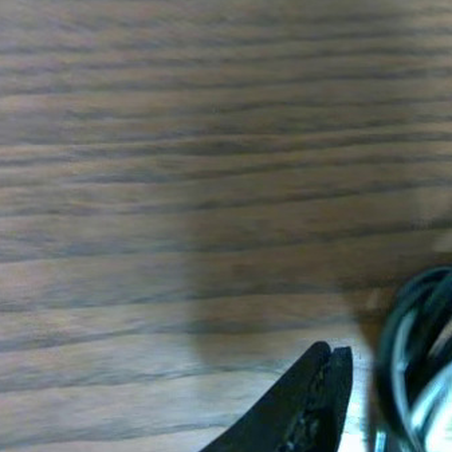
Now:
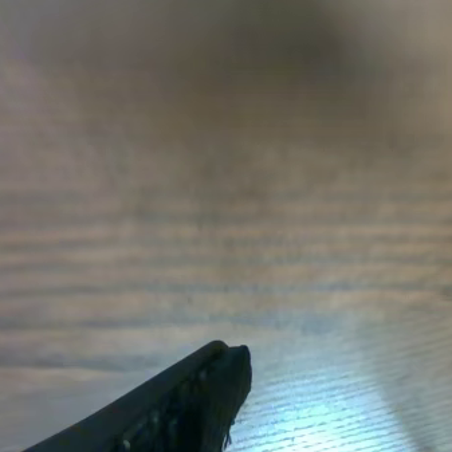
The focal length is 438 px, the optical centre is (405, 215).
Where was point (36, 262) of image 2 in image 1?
out of view
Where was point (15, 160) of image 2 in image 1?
out of view
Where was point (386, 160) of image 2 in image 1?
[215, 165]
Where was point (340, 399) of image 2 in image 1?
out of view
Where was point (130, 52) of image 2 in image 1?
out of view
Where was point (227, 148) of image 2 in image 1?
out of view
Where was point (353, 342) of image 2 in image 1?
out of view
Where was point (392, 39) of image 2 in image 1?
out of view
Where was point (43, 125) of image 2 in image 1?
out of view
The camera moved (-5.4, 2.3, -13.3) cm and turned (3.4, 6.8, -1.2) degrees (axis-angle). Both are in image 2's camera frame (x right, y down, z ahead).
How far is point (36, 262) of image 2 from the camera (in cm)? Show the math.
Same point in image 1: out of view, so can't triangulate
Estimated depth ~ 19.2 cm
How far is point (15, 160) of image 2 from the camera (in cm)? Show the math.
Same point in image 1: out of view, so can't triangulate
Estimated depth ~ 19.1 cm
